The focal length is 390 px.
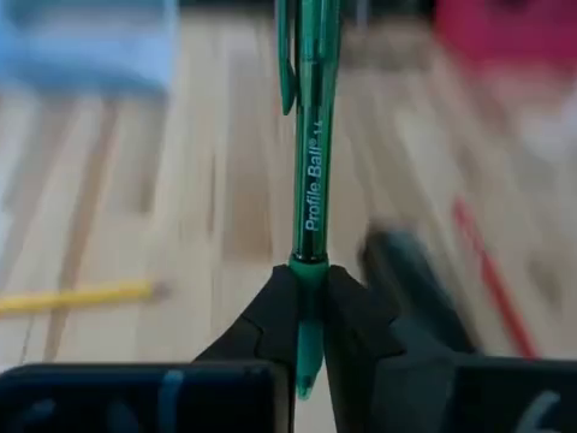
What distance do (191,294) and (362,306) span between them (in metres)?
0.199

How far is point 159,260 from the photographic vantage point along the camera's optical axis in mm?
273

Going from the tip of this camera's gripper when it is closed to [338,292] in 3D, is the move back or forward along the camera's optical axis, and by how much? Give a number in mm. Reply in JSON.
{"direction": "back", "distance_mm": 24}

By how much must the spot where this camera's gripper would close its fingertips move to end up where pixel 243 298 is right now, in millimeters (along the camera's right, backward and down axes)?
(-37, -151, 35)

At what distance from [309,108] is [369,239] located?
0.617 ft

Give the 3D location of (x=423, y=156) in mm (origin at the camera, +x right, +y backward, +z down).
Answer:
(126, -367, -55)

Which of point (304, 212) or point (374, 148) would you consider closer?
point (304, 212)

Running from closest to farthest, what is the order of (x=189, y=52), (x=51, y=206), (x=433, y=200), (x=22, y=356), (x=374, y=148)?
(x=22, y=356), (x=51, y=206), (x=433, y=200), (x=374, y=148), (x=189, y=52)

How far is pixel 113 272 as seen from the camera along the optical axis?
263 mm

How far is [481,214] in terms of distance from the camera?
1.073 feet

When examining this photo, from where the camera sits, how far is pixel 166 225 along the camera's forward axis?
0.292 m

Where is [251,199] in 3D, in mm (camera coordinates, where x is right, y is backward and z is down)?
(-30, -316, -14)

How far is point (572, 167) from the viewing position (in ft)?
1.230

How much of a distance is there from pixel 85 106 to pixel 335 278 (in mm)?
365

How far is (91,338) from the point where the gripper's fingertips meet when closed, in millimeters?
186

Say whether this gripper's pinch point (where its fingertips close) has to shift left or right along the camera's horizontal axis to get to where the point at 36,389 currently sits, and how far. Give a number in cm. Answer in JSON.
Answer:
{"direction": "left", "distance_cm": 2.9}

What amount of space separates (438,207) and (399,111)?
12.9cm

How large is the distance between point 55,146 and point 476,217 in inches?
14.34

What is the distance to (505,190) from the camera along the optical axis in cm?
34.8

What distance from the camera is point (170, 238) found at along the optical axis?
28.5 cm

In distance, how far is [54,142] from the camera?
335mm

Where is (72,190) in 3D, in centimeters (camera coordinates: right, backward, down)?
(-17.2, -30.4, -2.1)

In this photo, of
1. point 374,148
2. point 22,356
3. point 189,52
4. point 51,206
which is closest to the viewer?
point 22,356

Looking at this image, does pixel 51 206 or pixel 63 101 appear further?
pixel 63 101

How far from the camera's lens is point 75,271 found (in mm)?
261

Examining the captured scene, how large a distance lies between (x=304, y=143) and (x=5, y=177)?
317mm

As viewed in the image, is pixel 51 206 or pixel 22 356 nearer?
pixel 22 356
